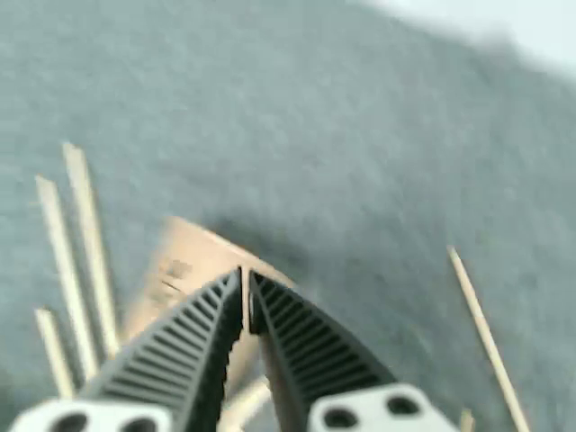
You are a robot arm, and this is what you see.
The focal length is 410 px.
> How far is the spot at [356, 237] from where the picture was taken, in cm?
Approximately 23.9 cm.
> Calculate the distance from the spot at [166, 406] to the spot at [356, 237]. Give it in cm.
About 17.7 cm.
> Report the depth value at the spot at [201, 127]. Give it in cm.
It's about 25.1 cm away.
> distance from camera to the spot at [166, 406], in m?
It's 0.077 m away.
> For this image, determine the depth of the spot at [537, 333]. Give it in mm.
It's about 239 mm away.
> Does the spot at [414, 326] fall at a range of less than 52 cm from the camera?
Yes
